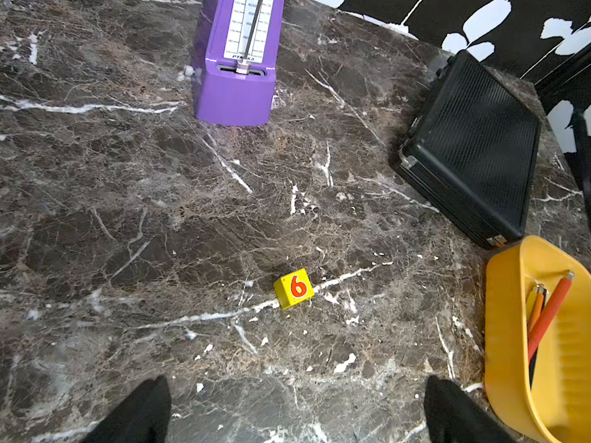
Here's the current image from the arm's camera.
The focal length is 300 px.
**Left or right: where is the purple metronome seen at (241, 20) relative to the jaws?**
left

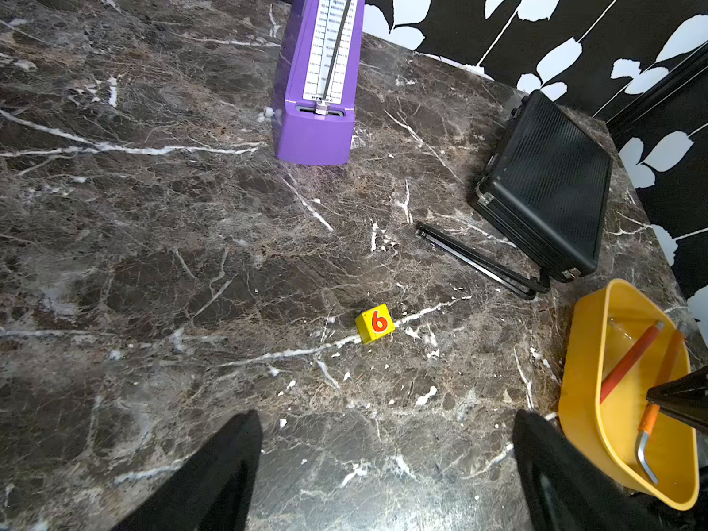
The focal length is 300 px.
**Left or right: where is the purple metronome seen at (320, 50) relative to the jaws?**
left

